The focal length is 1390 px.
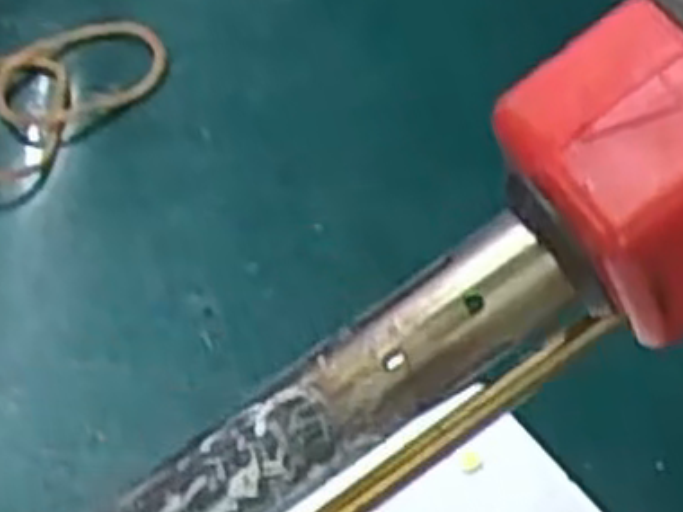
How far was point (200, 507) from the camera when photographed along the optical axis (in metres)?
0.150

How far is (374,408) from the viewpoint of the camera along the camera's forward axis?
14.9cm

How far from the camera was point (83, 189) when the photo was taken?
0.265 m

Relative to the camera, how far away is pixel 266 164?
275mm

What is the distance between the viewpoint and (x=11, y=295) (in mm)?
247

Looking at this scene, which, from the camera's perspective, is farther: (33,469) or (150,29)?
(150,29)

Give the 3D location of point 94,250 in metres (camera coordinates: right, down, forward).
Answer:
(-0.045, -0.001, 0.255)

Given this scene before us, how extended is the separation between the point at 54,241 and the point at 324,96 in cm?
6.8

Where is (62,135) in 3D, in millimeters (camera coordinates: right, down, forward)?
(-54, -23, 275)

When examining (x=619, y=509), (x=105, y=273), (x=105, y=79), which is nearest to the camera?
(x=619, y=509)

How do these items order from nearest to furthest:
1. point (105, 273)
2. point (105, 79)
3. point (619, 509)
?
1. point (619, 509)
2. point (105, 273)
3. point (105, 79)

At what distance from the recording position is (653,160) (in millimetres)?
139

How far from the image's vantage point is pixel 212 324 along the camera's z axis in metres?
0.247

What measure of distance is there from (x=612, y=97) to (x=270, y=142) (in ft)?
0.469

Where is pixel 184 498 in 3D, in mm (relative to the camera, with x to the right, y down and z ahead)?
(-17, 26, 150)

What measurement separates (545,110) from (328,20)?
0.543 feet

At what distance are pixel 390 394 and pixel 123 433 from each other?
3.64 inches

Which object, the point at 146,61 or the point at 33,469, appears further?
the point at 146,61

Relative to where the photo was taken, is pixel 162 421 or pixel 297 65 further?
pixel 297 65

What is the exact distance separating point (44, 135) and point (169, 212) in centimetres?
3.1

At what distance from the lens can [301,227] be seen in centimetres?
26.7

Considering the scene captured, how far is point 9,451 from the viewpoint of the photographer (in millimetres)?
226
